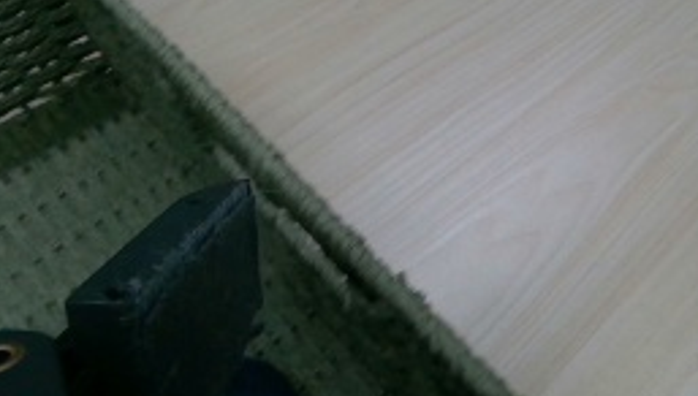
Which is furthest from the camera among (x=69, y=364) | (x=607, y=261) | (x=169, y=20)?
(x=169, y=20)

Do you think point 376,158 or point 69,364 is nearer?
point 69,364

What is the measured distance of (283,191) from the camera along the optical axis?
155 mm

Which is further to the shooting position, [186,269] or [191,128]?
[191,128]

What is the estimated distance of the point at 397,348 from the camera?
159 millimetres

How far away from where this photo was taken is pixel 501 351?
0.242 m

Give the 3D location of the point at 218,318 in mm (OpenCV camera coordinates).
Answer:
(-18, 17, 86)

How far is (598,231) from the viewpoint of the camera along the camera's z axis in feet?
0.873

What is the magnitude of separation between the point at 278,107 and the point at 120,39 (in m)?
0.113

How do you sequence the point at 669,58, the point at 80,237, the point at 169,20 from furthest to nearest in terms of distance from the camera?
1. the point at 169,20
2. the point at 669,58
3. the point at 80,237

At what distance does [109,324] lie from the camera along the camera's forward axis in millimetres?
68

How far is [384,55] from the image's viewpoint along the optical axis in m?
0.342

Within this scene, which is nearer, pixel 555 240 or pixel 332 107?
pixel 555 240

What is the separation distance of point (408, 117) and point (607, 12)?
0.153 metres

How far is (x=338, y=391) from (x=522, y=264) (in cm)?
9.8

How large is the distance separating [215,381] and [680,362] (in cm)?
21.6

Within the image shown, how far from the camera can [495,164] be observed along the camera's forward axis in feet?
0.961

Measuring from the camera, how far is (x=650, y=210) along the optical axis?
0.269m

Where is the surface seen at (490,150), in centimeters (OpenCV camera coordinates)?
(7.3, -2.5, 29.7)

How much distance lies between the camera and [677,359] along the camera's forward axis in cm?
23.1

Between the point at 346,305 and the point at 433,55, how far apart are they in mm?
198

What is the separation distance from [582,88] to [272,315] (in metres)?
0.205

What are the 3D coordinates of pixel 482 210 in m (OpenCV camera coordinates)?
(0.064, 0.006, 0.279)
